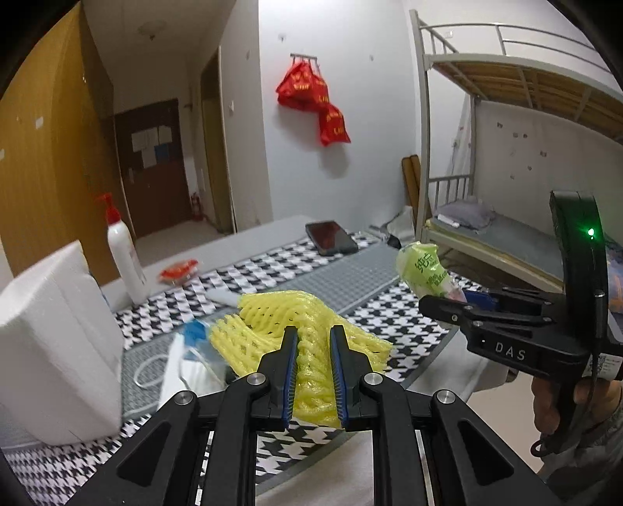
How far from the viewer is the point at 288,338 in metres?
0.10

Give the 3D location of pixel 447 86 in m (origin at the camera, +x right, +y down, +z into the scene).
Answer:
(1.222, -1.688, 1.439)

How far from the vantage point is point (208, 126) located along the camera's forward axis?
7.110 feet

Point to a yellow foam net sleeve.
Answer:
(273,323)

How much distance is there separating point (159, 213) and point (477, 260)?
4137 millimetres

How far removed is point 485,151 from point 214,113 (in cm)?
276.0

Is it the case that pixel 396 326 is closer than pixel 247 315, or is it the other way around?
pixel 247 315

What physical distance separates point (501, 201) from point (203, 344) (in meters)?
2.26

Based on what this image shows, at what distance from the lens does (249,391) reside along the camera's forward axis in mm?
66

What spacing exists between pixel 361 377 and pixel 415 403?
0.069ft

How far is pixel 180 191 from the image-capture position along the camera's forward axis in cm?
322.4

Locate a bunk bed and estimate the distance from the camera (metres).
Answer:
(506,241), 1.081 metres

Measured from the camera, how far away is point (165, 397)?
0.18 metres

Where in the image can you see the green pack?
[423,269]

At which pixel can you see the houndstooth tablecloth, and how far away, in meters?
(389,311), 0.307 meters

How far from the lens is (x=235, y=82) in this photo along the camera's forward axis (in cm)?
127.9

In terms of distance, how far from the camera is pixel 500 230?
4.027 feet

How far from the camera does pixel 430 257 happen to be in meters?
0.18

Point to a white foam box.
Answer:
(58, 350)

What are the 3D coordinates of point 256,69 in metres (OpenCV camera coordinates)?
(-0.337, -1.200, 1.023)

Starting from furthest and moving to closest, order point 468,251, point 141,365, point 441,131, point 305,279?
point 441,131 → point 468,251 → point 305,279 → point 141,365
